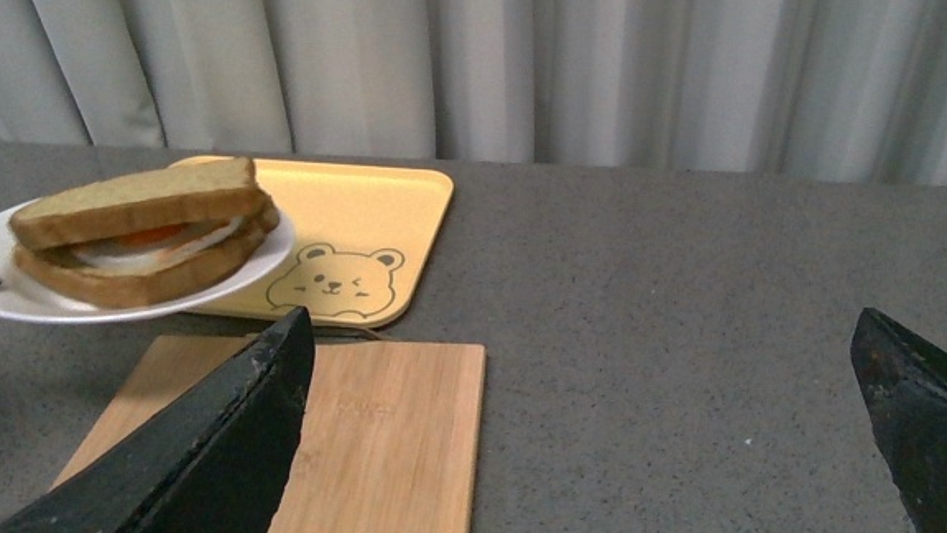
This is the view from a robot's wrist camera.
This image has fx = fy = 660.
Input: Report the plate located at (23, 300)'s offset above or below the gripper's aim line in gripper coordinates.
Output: Down 7.1 in.
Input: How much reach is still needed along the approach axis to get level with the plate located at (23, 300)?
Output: 8.5 in.
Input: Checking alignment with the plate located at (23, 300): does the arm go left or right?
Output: Left.
